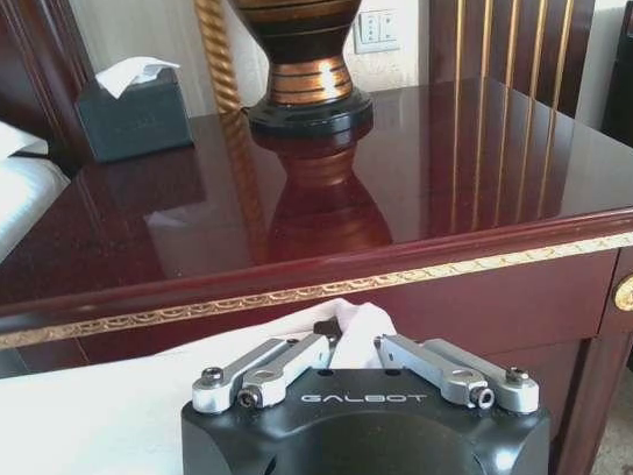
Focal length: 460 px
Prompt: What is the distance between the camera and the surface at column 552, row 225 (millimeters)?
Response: Approximately 388 millimeters

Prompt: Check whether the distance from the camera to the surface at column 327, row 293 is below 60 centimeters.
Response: Yep

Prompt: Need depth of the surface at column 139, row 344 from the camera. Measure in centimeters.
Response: Approximately 41.8 centimeters

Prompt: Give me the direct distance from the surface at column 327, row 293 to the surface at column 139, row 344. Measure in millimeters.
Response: Approximately 179 millimeters

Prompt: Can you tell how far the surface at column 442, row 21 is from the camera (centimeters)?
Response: Approximately 87.8 centimeters

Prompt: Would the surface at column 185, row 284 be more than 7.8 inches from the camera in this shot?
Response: Yep

